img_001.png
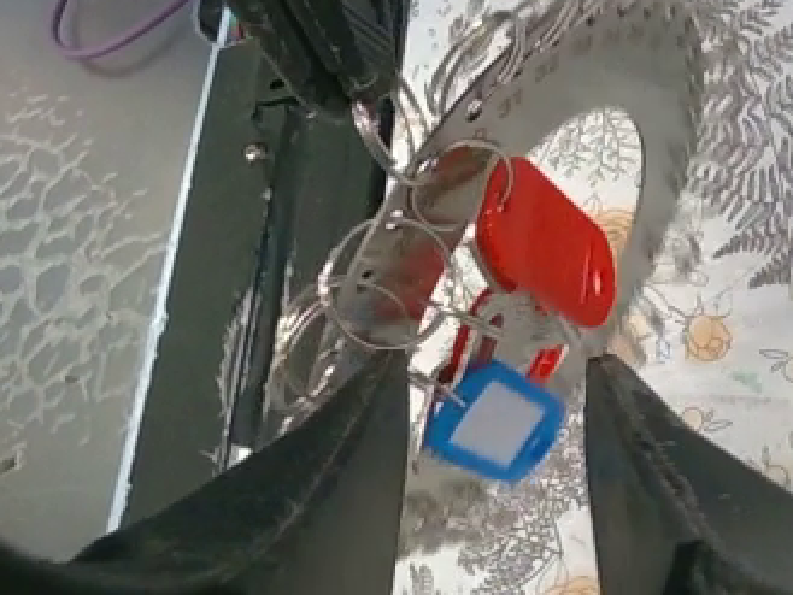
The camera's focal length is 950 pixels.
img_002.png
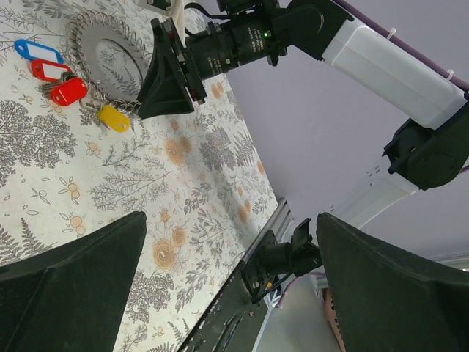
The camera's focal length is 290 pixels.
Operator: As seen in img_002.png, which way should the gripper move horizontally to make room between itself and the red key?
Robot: right
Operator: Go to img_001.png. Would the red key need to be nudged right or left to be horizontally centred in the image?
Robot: left
